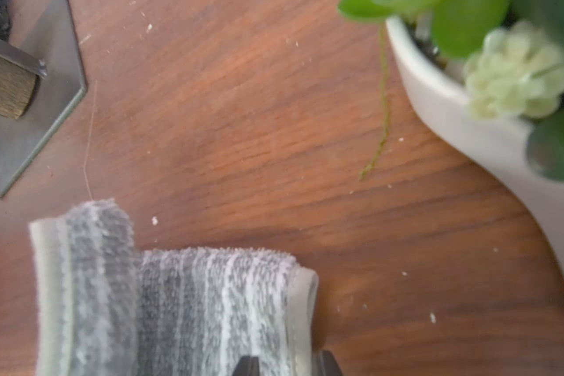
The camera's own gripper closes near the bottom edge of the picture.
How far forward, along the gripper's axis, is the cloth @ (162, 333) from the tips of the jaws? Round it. Along the gripper's pointing direction, the cloth @ (162, 333) lies ahead of the fingertips by 3 cm.
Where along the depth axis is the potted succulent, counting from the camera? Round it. The camera is separated from the potted succulent by 5 cm.
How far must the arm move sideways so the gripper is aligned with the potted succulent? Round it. The off-center distance of the potted succulent from the gripper centerline is 5 cm right.
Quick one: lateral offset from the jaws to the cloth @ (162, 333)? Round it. Taken left-right from the claw, the cloth @ (162, 333) is located 5 cm left.
